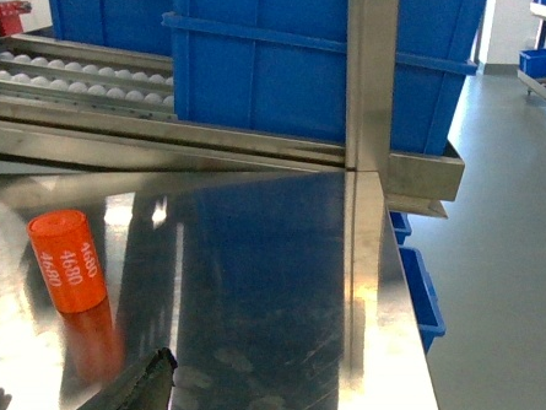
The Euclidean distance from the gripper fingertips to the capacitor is 39.2 centimetres.
